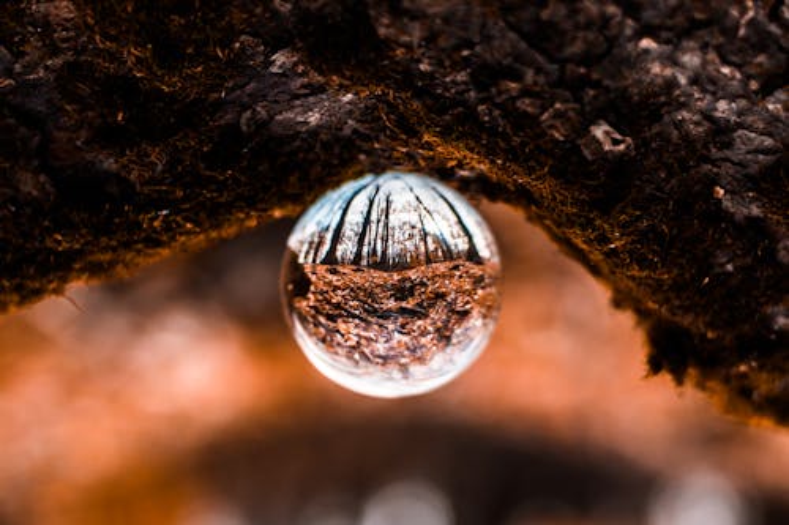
- Along the viewing direction, how far away is the glass sphere at x=392, y=284?
- 376 mm.
- depth of pixel x=567, y=60
- 323 mm.
- depth from camera for pixel x=657, y=180
- 350 mm.
- From the camera, how far is pixel x=8, y=161?
- 356 mm.
- Could you estimate how far pixel x=600, y=115 is from the camera?
- 335 mm.
- Please give distance of the glass sphere at x=392, y=284 from pixel x=567, y=60.
- 101 mm.
